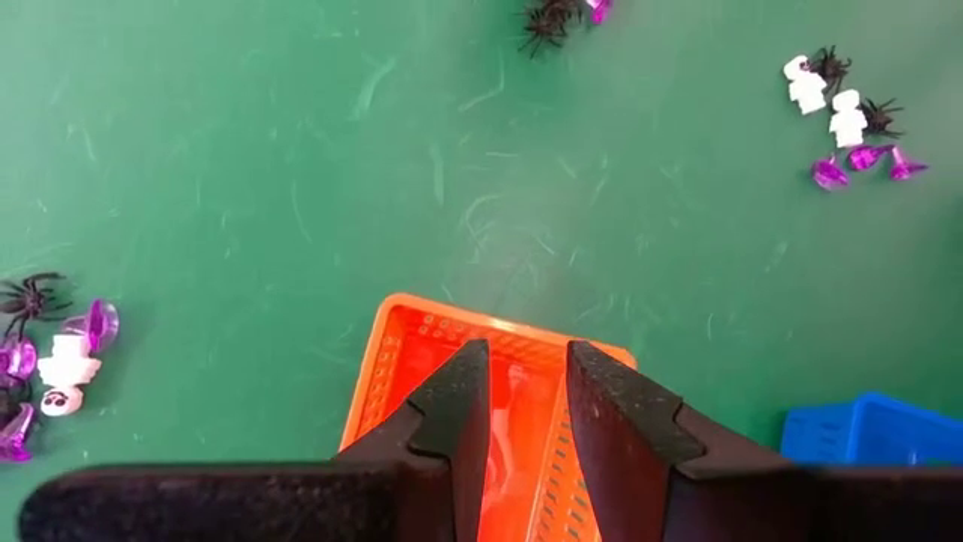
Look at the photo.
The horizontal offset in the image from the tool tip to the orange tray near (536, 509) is 0.6 inches to the right.
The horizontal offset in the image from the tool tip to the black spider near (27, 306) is 8.7 inches to the left.
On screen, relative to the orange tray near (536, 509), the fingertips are higher.
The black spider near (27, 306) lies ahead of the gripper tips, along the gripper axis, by 4.2 inches.
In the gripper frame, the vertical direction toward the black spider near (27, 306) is down.
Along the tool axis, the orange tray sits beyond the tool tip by 3.8 inches.
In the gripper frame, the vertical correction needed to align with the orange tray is 5.6 inches down.
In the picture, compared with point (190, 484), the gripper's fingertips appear higher.
